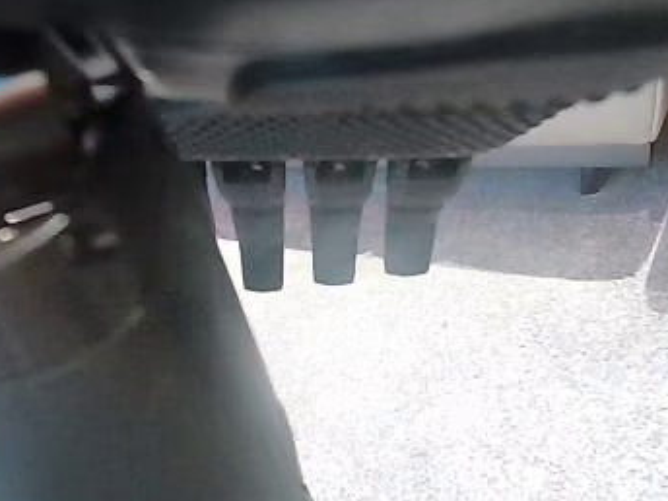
Operator: whats closer to the camera pixel x=667, y=208 or pixel x=356, y=49
Robot: I'd say pixel x=356, y=49.
Operator: Pick the nearer of pixel x=300, y=152 and pixel x=414, y=387.
Robot: Pixel x=300, y=152.
Operator: If I'm looking through this camera, how far away is pixel x=230, y=317?
Robot: Somewhere near 2.4 in.
Operator: is pixel x=461, y=478 more distant from the lens than pixel x=480, y=63
Robot: yes
Operator: What is the direct line distance between pixel x=480, y=63 and pixel x=667, y=208?
Robot: Estimated: 28.3 in.
Operator: Taking depth into account, what's the distance between pixel x=300, y=152 and pixel x=414, y=387?
Robot: The distance is about 21.0 in.
